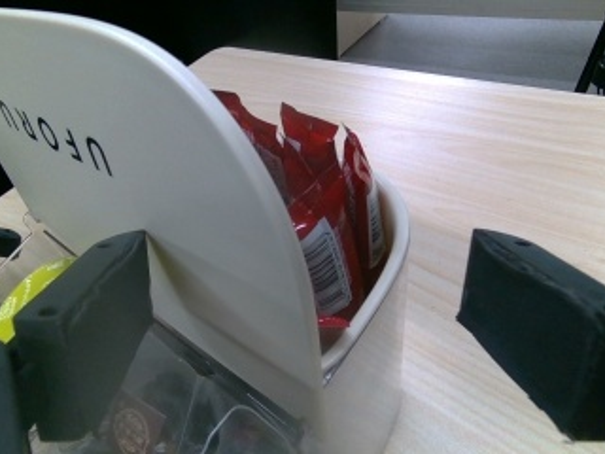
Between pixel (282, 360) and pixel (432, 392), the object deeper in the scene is pixel (432, 392).
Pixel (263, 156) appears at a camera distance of 5.8 in.
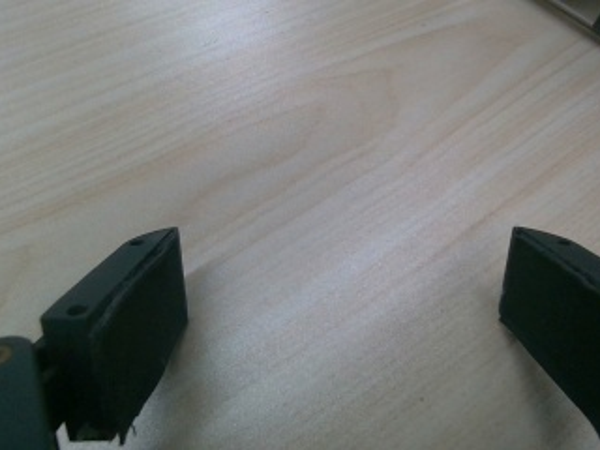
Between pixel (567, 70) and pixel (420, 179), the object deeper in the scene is pixel (567, 70).
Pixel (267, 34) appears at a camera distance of 6.3 in.
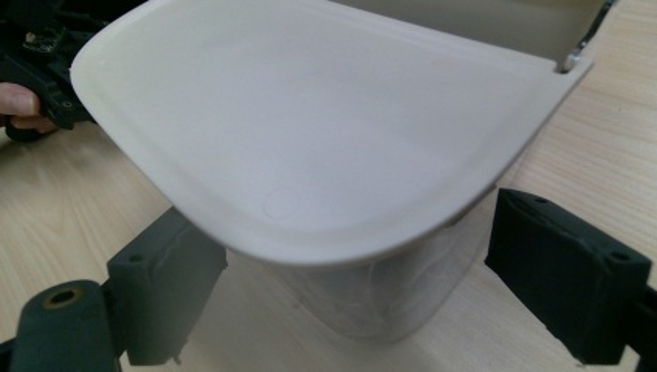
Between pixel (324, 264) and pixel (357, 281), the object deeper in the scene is pixel (357, 281).
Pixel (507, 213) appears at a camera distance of 3.4 in.
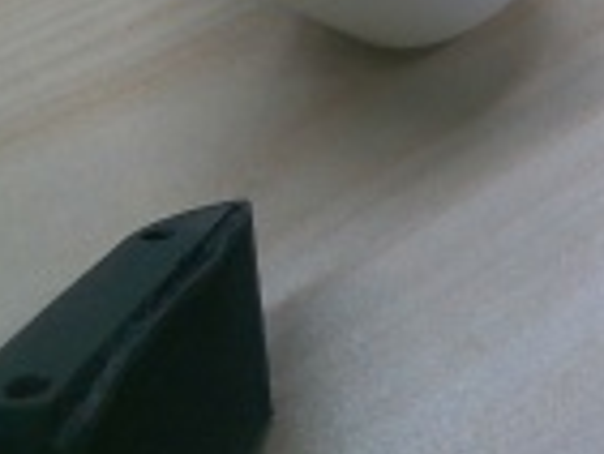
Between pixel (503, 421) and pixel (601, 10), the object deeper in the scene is pixel (601, 10).
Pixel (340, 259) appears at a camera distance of 4.7 in.
